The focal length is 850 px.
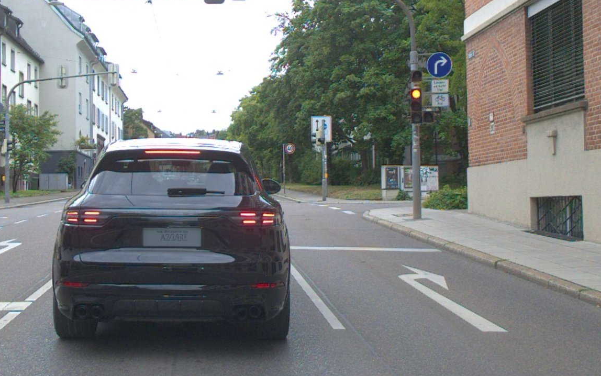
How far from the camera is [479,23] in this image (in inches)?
806

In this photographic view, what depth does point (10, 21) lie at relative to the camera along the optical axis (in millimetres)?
62168

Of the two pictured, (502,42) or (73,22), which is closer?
(502,42)

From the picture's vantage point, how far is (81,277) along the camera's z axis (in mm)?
6373

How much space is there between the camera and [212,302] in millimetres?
6351

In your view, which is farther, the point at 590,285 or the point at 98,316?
the point at 590,285

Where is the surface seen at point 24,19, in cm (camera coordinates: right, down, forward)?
(-2265, -1317, 6747)

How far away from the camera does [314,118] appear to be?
4314cm

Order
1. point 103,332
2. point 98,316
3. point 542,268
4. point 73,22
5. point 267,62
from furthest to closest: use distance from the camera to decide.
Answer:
point 73,22 > point 267,62 > point 542,268 > point 103,332 > point 98,316

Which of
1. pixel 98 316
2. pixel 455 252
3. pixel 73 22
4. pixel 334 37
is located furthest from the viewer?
pixel 73 22

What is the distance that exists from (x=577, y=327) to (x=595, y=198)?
6948mm

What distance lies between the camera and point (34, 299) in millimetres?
8980

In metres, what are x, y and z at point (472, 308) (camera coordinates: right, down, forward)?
(1.84, 1.22, 9.29)

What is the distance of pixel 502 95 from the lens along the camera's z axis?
754 inches

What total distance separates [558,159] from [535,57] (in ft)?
8.00

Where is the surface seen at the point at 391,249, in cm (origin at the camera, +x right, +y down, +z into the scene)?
(160, 103, 1525)

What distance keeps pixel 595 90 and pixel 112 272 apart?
10840 mm

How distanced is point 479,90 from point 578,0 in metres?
5.08

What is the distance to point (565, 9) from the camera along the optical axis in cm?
1831

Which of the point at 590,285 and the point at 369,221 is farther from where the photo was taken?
the point at 369,221

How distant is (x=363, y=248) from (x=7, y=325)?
850cm

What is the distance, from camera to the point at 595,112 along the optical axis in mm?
14804

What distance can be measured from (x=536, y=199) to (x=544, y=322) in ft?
31.0
